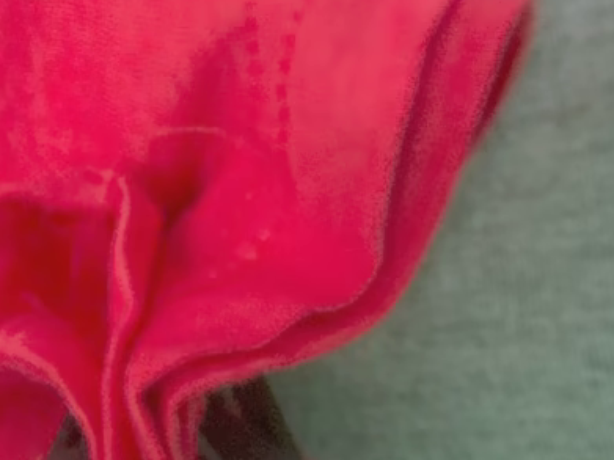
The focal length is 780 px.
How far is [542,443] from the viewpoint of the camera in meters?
0.081

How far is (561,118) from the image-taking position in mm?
76

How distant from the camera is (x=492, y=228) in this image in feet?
0.258

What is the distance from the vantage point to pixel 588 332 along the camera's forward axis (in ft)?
0.257
